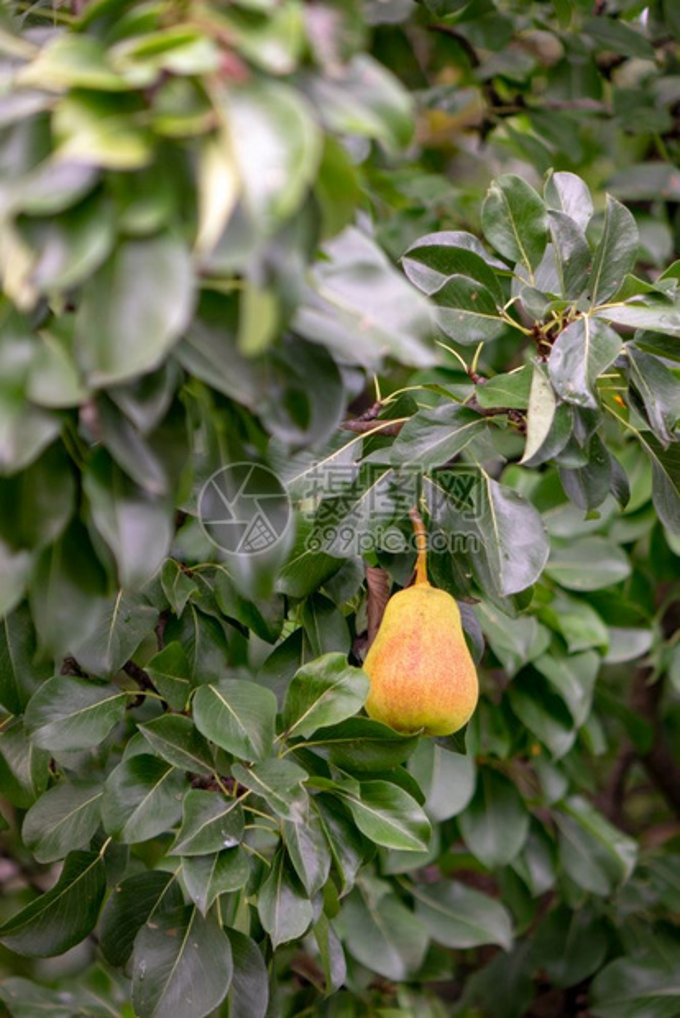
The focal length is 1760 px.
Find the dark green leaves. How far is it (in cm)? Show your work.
Pixel: (135, 309)
Endpoints: (94, 383), (173, 237)
Span in the image = √((173 - 94)² + (383 - 237)²) = 166 px
Physical span ≈ 5.5 cm
Distance = focal length · physical span / span in the image = 1760 · 5.5 / 166 = 58.3 cm
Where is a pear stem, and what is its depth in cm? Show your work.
Pixel: (419, 545)
Endpoints: (414, 508), (422, 582)
Span in the image = √((422 - 414)² + (582 - 508)²) = 74 px
Physical span ≈ 3.7 cm
Distance = focal length · physical span / span in the image = 1760 · 3.7 / 74 = 88.0 cm
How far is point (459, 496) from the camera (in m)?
0.86
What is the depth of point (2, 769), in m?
0.91
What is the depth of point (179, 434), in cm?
66.0
